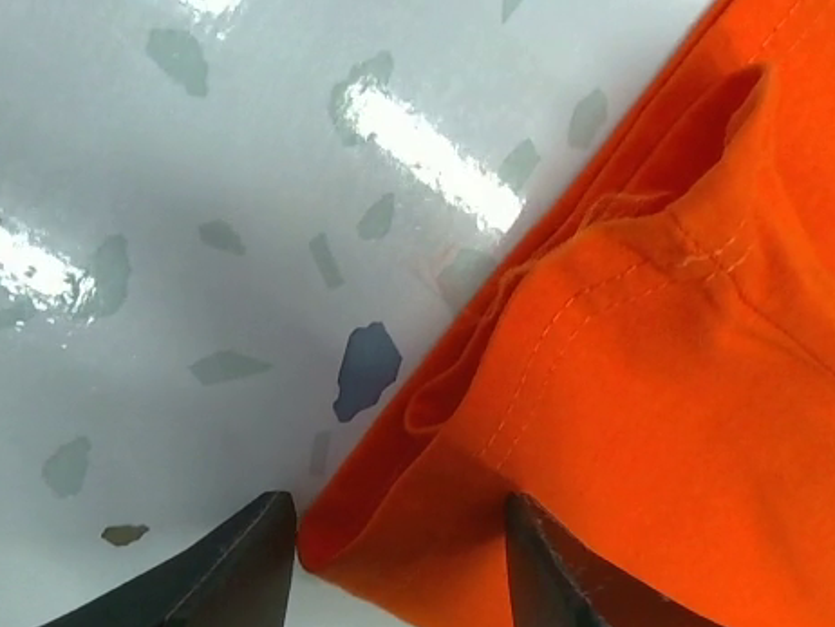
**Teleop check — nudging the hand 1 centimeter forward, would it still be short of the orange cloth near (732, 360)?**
yes

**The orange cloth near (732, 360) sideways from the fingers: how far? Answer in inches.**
right: 2.9 inches

